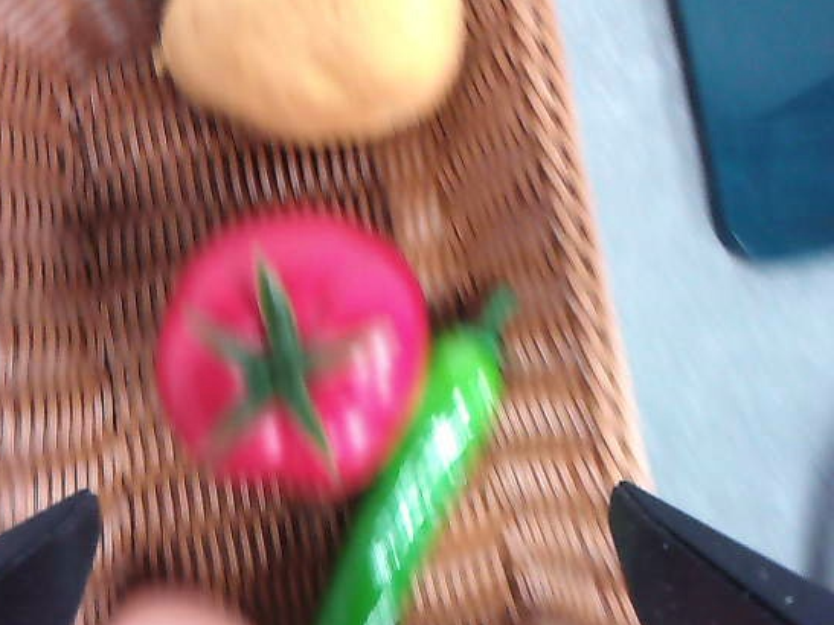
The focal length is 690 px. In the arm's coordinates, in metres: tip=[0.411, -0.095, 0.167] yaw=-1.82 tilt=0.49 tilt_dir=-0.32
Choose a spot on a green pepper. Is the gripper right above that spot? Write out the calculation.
Green pepper: at (401, 514)
Where the gripper would land: (352, 480)
Error right in the picture ≈ 0.017 m
Error up in the picture ≈ -0.013 m
Picture right, in the arm's axes = (cos(yaw), sin(yaw)) = (cos(-1.82), sin(-1.82)) = (-0.247, -0.969)
Picture up, in the arm's axes = (-sin(yaw), cos(yaw)) = (0.969, -0.247)
Move = error right · picture right + error up · picture up = 0.017 · (-0.247, -0.969) + (-0.013) · (0.969, -0.247) = (-0.017, -0.013) m
Goal = tip + move = (0.411, -0.095) + (-0.017, -0.013) = (0.394, -0.108) m
Length of the move = √((-0.017)² + (-0.013)²) = 0.021 m
Lined up (within 0.02 m)? 0.021 ≥ 0.02, so no
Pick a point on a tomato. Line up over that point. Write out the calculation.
Tomato: at (293, 349)
Where the gripper would land: (352, 480)
Error right in the picture ≈ -0.016 m
Error up in the picture ≈ 0.035 m
Picture right, in the arm's axes = (cos(yaw), sin(yaw)) = (cos(-1.82), sin(-1.82)) = (-0.247, -0.969)
Picture up, in the arm's axes = (-sin(yaw), cos(yaw)) = (0.969, -0.247)
Move = error right · picture right + error up · picture up = -0.016 · (-0.247, -0.969) + 0.035 · (0.969, -0.247) = (0.038, 0.007) m
Goal = tip + move = (0.411, -0.095) + (0.038, 0.007) = (0.449, -0.088) m
Length of the move = √(0.038² + 0.007²) = 0.039 m
Lined up to begin with (within 0.02 m)? 0.039 ≥ 0.02, so no
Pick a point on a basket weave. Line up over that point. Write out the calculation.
Basket weave: at (60, 179)
Where the gripper would land: (352, 480)
Error right in the picture ≈ -0.101 m
Error up in the picture ≈ 0.101 m
Picture right, in the arm's axes = (cos(yaw), sin(yaw)) = (cos(-1.82), sin(-1.82)) = (-0.247, -0.969)
Picture up, in the arm's axes = (-sin(yaw), cos(yaw)) = (0.969, -0.247)
Move = error right · picture right + error up · picture up = -0.101 · (-0.247, -0.969) + 0.101 · (0.969, -0.247) = (0.123, 0.073) m
Goal = tip + move = (0.411, -0.095) + (0.123, 0.073) = (0.534, -0.022) m
Length of the move = √(0.123² + 0.073²) = 0.143 m
Lined up to begin with (within 0.02 m)? 0.143 ≥ 0.02, so no
